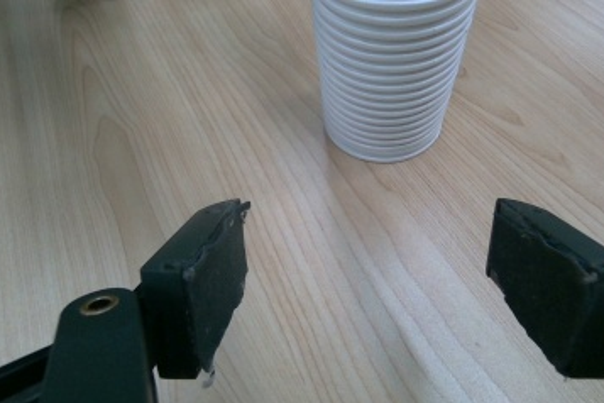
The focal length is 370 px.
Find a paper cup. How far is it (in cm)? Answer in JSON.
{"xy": [389, 41], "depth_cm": 14.4}
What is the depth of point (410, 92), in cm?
16.8
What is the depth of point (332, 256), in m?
0.185
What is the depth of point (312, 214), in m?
0.197
